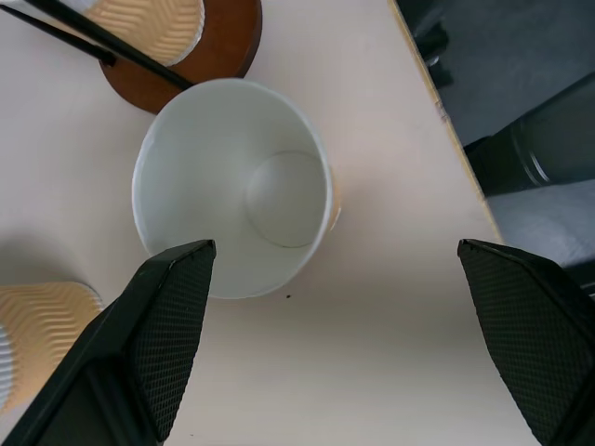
<question>Is the spot at <528, 287> nearer than 10 cm to the camera or not? (yes/no)</question>
<answer>Yes.</answer>
<question>What's the depth to the spot at <367, 172>? [centimetres] Digits only.</question>
<answer>20.6</answer>
<question>How do the spot at <397, 58> and the spot at <482, 262> compare, which is closer to the camera?</question>
<answer>spot at <482, 262></answer>
<question>Is the spot at <434, 113> less than 10 cm out from the lens? (yes/no)</question>
<answer>No.</answer>
